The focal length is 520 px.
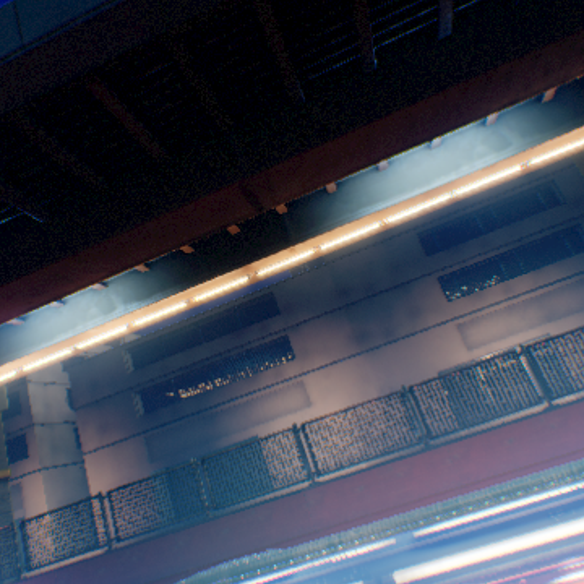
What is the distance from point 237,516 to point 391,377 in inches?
835

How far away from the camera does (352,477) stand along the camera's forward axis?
10.8m

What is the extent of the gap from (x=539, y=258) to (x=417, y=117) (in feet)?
74.9

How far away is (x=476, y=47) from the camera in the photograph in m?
11.3

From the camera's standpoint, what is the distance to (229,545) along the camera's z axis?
36.4 feet

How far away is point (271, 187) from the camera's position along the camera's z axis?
1272 centimetres

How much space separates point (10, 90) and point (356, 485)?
34.0ft

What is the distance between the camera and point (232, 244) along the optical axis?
17.6 metres

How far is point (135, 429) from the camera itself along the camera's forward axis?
3392cm

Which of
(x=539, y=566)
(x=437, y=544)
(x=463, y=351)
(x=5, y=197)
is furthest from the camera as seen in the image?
(x=463, y=351)

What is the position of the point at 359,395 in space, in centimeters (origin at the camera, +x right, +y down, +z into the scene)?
(386, 599, 3139)

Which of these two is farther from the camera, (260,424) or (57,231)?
(260,424)

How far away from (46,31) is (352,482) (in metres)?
10.8

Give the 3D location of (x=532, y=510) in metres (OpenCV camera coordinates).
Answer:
(1.71, 1.55, 3.93)

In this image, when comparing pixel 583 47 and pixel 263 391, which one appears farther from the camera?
pixel 263 391

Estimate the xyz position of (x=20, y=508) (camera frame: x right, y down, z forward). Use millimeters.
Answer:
(-18315, 14441, 34497)

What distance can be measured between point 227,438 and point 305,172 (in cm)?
2362

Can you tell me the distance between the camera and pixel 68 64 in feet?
30.6

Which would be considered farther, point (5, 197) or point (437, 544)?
point (5, 197)

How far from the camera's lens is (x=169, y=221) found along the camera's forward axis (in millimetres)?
12554

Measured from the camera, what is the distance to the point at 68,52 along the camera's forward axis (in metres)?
9.38

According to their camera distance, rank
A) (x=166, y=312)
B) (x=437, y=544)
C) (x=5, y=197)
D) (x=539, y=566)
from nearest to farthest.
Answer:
(x=437, y=544) → (x=539, y=566) → (x=5, y=197) → (x=166, y=312)

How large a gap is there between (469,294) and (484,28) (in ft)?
70.7
